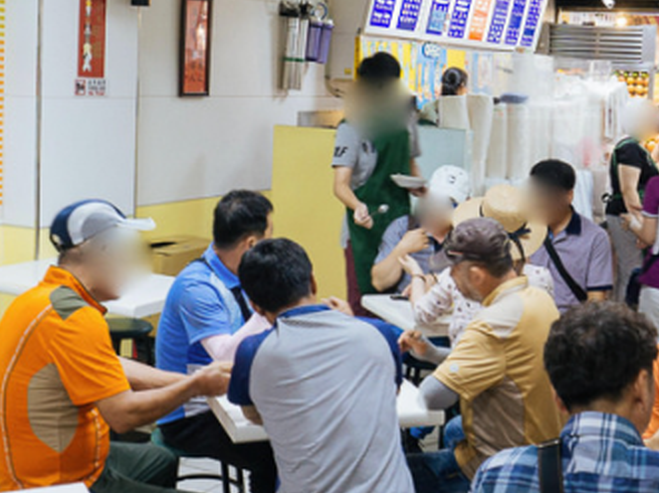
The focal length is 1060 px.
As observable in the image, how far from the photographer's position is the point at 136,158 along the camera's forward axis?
6597 millimetres

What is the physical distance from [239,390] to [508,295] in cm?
82

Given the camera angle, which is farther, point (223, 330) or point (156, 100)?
point (156, 100)

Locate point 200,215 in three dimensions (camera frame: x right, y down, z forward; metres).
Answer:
(-0.85, -0.21, 7.24)

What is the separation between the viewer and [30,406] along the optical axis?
2975 mm

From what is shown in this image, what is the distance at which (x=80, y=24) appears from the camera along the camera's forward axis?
233 inches

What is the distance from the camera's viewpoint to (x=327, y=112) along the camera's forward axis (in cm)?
759

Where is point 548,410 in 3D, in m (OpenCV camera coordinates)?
(0.67, 0.50, 3.19)

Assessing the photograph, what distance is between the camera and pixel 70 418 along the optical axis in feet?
9.93

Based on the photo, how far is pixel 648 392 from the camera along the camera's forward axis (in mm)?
1942

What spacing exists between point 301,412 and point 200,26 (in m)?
4.74

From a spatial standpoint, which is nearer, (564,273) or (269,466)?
(269,466)

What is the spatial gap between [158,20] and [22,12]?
3.72 feet

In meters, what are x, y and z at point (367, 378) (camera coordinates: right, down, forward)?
(0.10, 0.33, 2.69)

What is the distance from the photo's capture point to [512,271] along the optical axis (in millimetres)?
3174

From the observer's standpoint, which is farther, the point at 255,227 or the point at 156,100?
the point at 156,100

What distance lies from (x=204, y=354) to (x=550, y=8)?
30.2ft

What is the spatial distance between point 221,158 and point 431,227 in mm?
2888

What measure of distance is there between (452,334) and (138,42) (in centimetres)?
344

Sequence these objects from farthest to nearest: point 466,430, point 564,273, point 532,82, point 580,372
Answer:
point 532,82 > point 564,273 > point 466,430 > point 580,372

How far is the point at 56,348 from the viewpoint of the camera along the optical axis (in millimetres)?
2923

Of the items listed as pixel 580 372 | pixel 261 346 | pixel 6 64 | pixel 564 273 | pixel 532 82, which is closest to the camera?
pixel 580 372

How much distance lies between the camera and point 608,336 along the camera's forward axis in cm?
185
